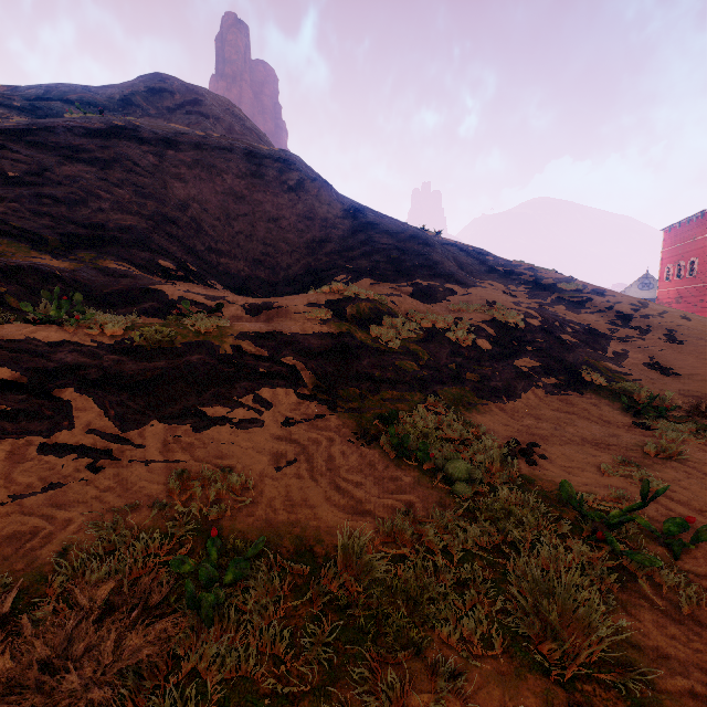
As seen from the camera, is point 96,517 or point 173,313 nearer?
point 96,517

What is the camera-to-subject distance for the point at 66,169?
10.3 metres

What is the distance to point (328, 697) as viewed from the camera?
1900mm

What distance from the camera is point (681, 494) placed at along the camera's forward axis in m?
4.17

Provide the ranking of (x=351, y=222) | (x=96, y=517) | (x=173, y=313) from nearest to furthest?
(x=96, y=517)
(x=173, y=313)
(x=351, y=222)

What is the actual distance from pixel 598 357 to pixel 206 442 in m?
10.5

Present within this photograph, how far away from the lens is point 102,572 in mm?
2496

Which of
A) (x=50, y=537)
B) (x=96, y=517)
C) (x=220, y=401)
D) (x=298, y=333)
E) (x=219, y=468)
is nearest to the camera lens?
(x=50, y=537)

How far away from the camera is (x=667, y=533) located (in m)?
3.27

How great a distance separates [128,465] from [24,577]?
121cm

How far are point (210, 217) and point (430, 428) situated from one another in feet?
37.5

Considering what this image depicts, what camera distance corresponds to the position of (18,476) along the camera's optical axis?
326cm

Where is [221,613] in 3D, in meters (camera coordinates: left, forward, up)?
(0.84, 2.25, -1.66)

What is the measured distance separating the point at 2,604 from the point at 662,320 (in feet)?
59.7

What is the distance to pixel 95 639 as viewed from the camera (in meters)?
2.01

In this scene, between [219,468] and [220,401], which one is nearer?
[219,468]

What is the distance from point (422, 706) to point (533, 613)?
91 cm

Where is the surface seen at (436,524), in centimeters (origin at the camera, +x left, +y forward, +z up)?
(-79, 337, -162)

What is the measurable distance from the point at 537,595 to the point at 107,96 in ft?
110

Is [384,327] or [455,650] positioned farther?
[384,327]

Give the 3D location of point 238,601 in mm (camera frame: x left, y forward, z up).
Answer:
(748, 2289, -1606)

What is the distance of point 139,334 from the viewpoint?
5.39 metres

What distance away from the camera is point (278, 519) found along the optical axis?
3.32m
